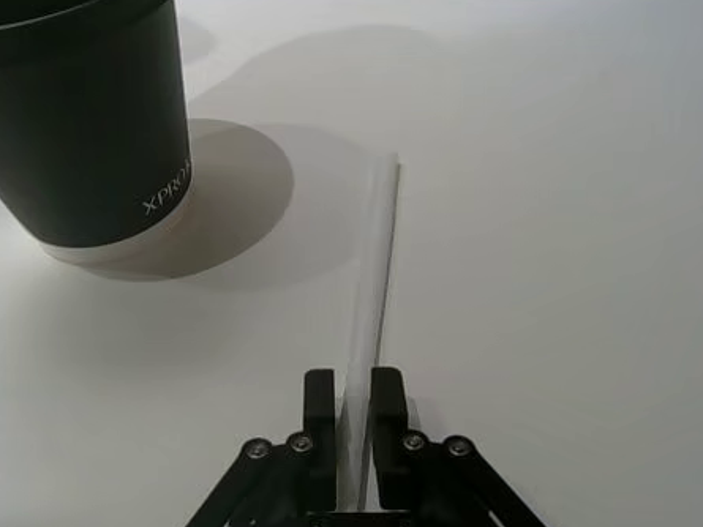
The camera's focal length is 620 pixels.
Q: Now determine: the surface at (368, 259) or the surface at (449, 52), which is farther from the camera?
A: the surface at (449, 52)
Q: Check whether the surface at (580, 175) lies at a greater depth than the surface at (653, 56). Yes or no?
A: no
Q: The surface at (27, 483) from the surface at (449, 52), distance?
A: about 25.4 cm
